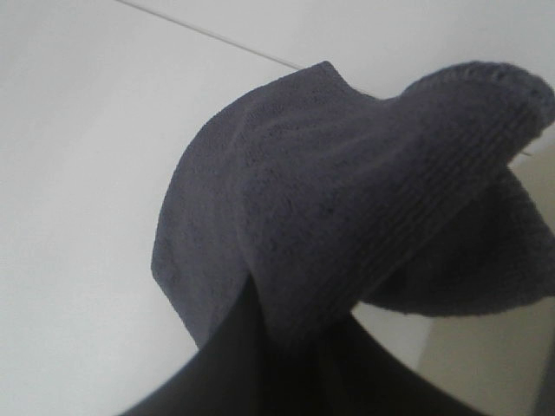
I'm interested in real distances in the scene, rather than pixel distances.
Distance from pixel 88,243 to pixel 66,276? 0.034 meters
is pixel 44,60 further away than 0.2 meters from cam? Yes
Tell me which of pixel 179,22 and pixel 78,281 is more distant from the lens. Pixel 179,22
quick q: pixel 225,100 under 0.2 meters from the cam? No
